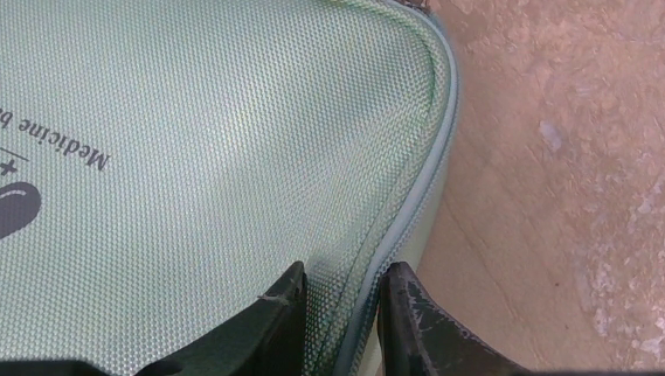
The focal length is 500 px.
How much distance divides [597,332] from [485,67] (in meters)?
0.136

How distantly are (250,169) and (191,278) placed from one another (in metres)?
0.038

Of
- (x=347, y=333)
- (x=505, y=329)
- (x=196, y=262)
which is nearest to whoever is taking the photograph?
(x=347, y=333)

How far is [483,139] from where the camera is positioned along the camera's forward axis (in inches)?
9.34

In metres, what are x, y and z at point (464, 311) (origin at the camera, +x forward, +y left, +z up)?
(0.213, -0.058, -0.054)

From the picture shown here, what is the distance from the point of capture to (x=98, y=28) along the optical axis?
7.25 inches

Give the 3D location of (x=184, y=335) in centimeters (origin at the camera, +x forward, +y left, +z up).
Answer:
(14.9, 4.2, -4.3)

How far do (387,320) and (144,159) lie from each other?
0.096 metres

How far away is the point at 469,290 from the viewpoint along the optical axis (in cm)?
21.6

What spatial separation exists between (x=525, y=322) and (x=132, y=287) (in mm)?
153

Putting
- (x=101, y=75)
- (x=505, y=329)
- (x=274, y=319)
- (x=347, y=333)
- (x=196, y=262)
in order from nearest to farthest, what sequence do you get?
(x=274, y=319), (x=347, y=333), (x=196, y=262), (x=101, y=75), (x=505, y=329)

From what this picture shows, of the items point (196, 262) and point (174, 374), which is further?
point (196, 262)

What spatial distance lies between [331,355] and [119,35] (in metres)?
0.132

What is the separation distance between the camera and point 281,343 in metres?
0.091

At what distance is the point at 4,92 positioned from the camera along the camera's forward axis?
18.0cm

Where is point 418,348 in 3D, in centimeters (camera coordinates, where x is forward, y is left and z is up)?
(8.5, -1.5, -2.8)

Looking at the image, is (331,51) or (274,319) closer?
(274,319)

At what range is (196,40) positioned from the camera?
0.584ft

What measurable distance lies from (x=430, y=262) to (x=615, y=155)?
10.0 centimetres

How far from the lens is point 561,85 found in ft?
0.783

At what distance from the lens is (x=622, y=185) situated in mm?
218

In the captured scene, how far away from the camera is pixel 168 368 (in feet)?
0.255

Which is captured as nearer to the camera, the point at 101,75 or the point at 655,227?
the point at 101,75
